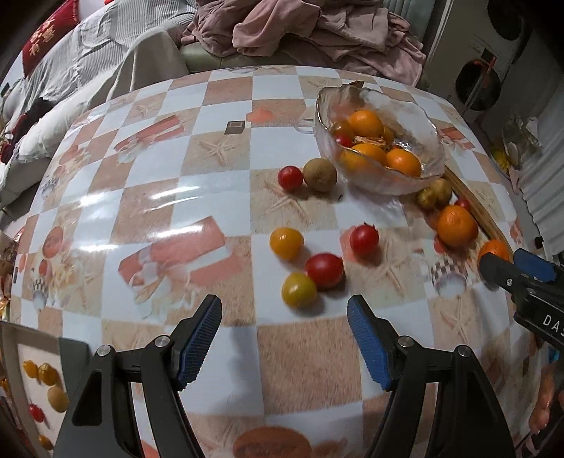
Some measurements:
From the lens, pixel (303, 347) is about 12.7 cm away.
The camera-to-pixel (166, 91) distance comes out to 23.9 cm.
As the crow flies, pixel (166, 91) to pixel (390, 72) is 64.5 cm.
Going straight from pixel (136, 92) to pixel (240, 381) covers 43.7 cm.
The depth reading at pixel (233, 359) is 12.2 cm.
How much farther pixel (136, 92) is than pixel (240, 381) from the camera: 13.1 cm.
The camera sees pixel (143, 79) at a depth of 51.0 cm.
